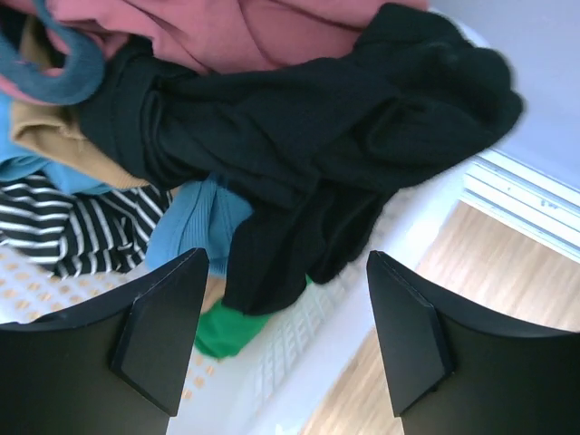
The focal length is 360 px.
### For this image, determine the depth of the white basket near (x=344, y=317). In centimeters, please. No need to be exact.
about 16 centimetres

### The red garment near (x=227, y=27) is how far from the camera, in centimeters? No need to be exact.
about 16 centimetres

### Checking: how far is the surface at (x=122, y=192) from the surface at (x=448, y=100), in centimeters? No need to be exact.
about 21 centimetres

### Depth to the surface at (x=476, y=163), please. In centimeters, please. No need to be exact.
about 26 centimetres

